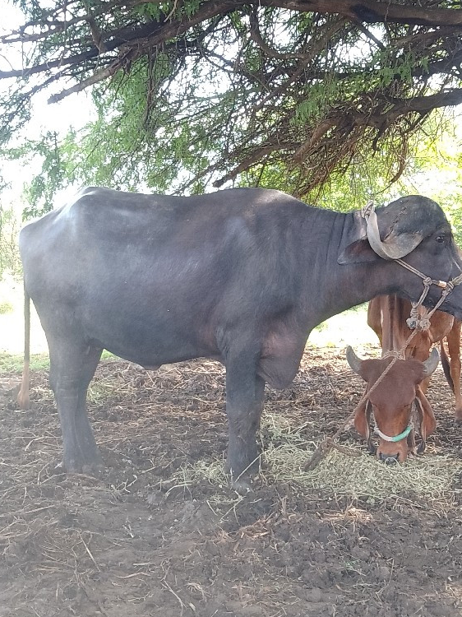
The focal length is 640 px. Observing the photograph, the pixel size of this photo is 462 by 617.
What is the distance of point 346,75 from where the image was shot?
20.2 ft

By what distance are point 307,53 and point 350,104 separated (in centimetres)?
98

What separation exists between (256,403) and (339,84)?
3.27m

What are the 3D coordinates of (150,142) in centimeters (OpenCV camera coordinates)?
(-84, -173, 670)

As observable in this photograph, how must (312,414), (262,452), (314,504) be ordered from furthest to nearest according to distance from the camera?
(312,414), (262,452), (314,504)

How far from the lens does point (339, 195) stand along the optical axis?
32.2ft

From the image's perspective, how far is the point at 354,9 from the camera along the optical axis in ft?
17.2

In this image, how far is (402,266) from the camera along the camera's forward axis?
466 centimetres

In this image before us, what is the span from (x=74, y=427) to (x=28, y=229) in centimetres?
177

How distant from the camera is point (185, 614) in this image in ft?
10.8

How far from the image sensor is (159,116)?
6.54 m

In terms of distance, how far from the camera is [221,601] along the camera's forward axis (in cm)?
338

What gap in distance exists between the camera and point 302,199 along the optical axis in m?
8.39

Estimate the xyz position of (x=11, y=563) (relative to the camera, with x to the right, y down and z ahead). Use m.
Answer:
(-1.29, 1.50, 3.78)

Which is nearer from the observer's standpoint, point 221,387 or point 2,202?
point 2,202

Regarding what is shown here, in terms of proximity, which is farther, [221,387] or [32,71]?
[221,387]

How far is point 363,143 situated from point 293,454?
407 cm

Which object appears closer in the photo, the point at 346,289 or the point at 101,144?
the point at 346,289

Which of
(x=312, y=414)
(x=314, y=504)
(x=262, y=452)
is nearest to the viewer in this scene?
(x=314, y=504)

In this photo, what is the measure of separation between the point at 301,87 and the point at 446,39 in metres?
1.42

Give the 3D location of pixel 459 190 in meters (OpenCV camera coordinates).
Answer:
(6.19, -3.20, 17.36)

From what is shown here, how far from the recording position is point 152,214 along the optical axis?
5173mm

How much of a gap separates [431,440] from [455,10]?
3.74 m
